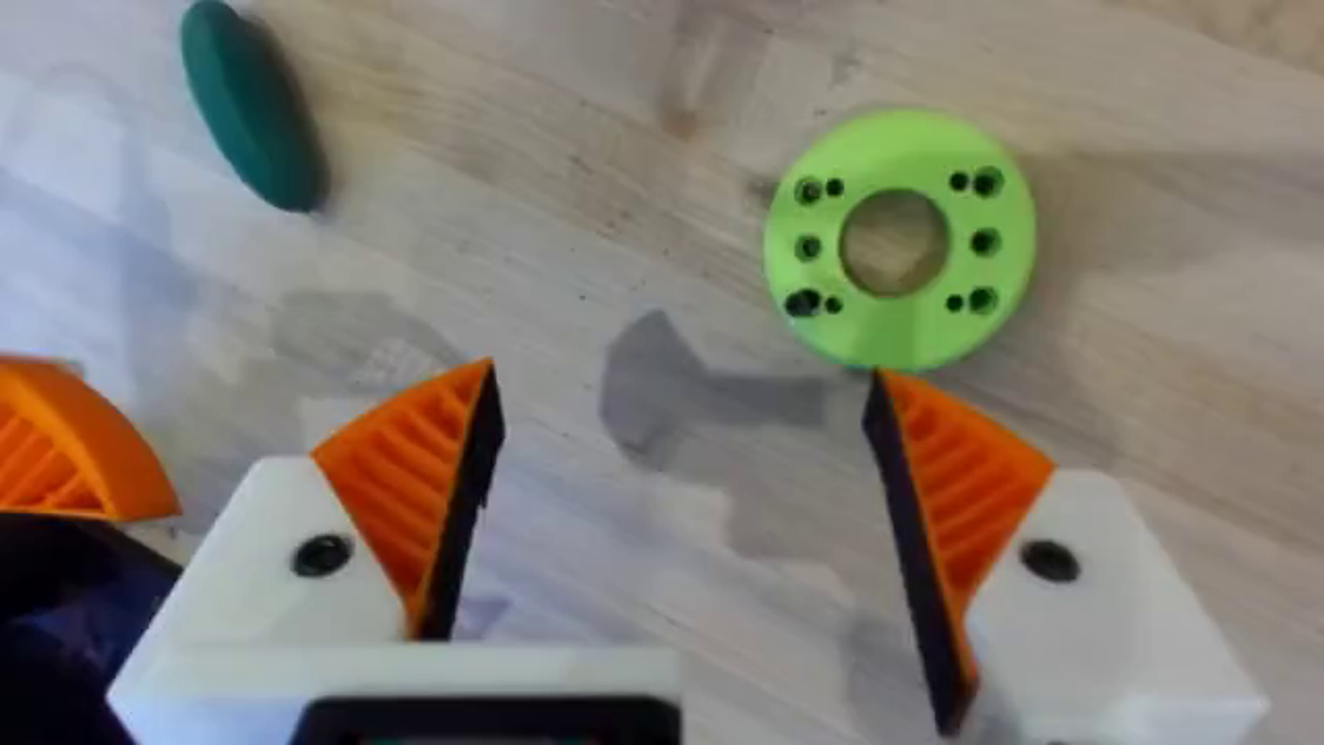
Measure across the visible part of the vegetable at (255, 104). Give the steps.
Actual size ≈ 4.2 cm
Endpoints: (207, 126), (297, 86)
Apparent size = √((297 − 207)² + (126 − 86)²) = 98 px
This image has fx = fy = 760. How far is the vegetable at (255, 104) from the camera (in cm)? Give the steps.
Distance from the camera = focal length × actual size ÷ apparent size = 760 × 4.2 ÷ 98 = 32.6 cm
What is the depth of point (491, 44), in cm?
30.5
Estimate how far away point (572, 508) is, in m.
0.323
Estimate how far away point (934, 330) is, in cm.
26.3
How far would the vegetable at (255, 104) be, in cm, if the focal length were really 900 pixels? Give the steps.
Distance from the camera = focal length × actual size ÷ apparent size = 900 × 4.2 ÷ 98 = 38.6 cm
